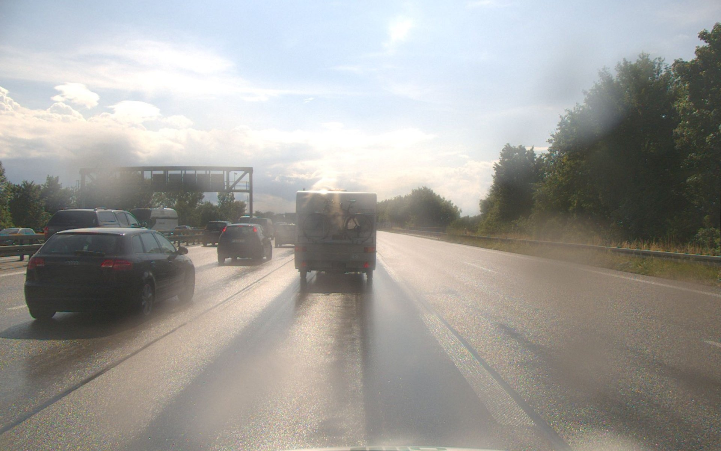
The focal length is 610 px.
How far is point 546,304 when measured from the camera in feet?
39.2

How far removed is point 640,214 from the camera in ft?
94.0

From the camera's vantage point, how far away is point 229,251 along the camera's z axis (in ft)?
73.8

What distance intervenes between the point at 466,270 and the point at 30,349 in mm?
15535

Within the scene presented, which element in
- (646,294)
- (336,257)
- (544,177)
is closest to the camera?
(646,294)

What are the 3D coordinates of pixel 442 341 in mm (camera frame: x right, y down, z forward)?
(997, 1481, 7904)

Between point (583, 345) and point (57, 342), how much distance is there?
22.5 feet

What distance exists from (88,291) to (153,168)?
226ft

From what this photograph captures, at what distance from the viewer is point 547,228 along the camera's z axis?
40.2 metres

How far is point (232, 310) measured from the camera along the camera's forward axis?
10647mm

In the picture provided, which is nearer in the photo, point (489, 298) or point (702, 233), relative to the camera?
point (489, 298)

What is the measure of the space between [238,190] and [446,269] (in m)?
55.6

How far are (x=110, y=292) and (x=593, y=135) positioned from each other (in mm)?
28892

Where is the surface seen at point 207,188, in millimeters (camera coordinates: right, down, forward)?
(-19414, -3943, 74212)

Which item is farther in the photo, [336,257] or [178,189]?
[178,189]

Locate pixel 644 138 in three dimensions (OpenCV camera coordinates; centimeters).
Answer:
(1623, -461, 3537)

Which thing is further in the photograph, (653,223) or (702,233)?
(653,223)

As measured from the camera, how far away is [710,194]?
80.4 feet

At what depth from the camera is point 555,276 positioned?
1882cm

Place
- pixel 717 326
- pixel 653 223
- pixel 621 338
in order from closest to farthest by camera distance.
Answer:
pixel 621 338 < pixel 717 326 < pixel 653 223

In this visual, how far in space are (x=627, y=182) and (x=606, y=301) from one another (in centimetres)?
2282

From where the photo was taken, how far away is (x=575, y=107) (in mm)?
35644

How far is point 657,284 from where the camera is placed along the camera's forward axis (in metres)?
16.6
